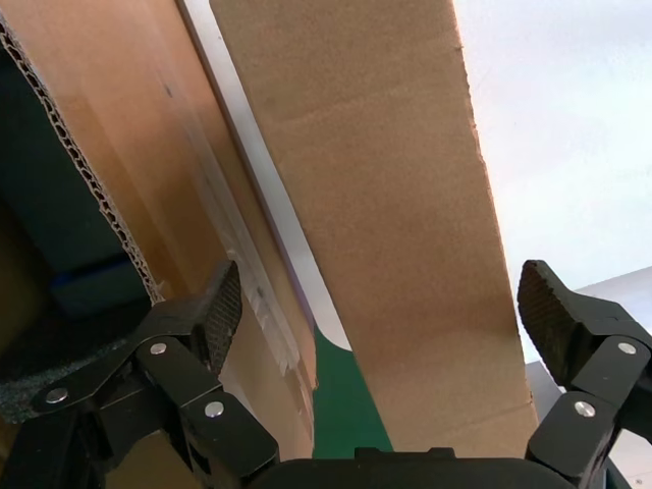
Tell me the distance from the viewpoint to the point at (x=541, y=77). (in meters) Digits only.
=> 0.343
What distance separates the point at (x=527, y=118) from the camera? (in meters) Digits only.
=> 0.357
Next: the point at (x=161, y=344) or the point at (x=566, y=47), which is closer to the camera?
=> point at (x=161, y=344)
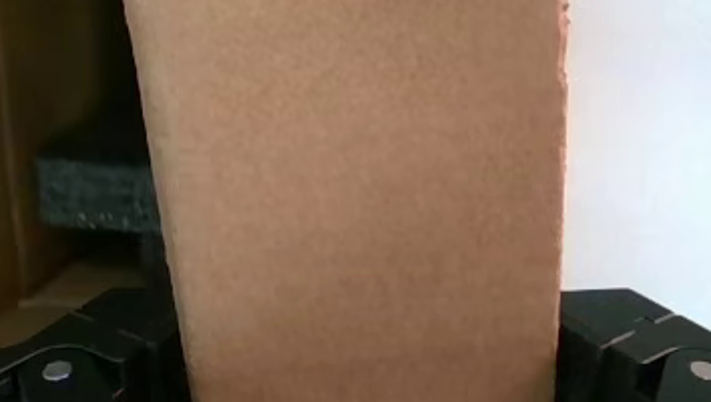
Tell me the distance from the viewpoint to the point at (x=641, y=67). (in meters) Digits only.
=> 0.521
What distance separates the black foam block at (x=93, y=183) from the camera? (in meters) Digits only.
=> 0.519
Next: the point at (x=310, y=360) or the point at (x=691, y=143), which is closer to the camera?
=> point at (x=310, y=360)
